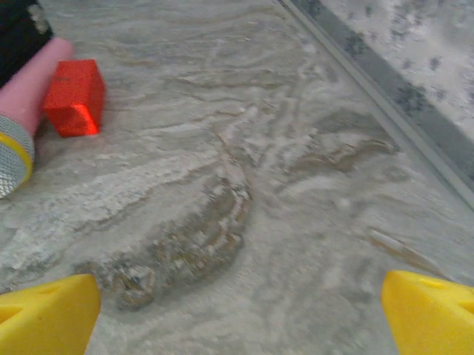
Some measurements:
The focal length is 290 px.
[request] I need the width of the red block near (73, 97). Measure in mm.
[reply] around 49 mm
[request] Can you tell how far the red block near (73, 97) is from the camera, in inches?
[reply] around 8.2 in
